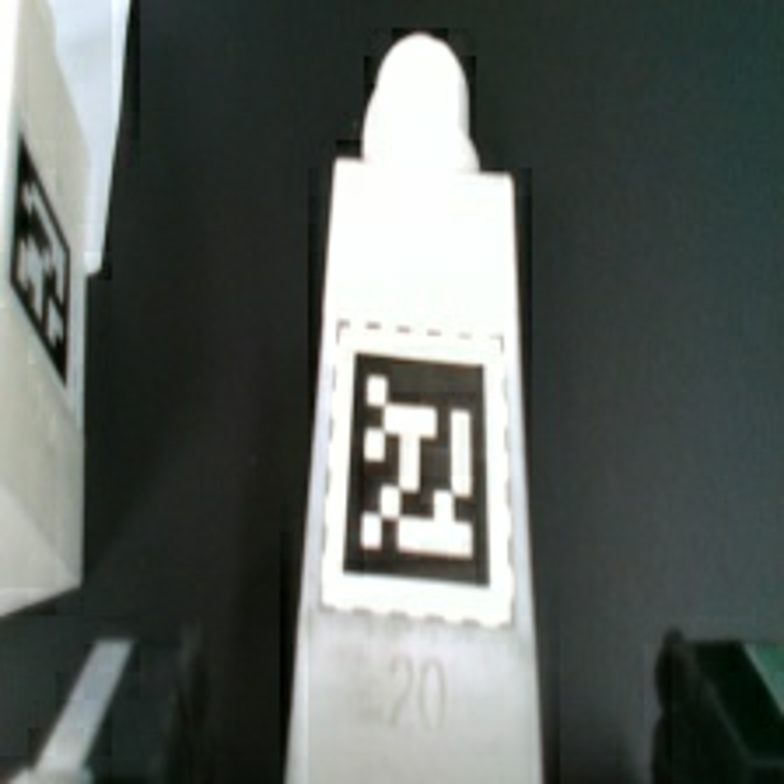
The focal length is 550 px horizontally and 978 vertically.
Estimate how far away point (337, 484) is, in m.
0.075
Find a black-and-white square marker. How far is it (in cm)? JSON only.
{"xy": [418, 509], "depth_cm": 7.5}
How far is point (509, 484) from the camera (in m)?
0.076
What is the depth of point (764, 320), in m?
0.124
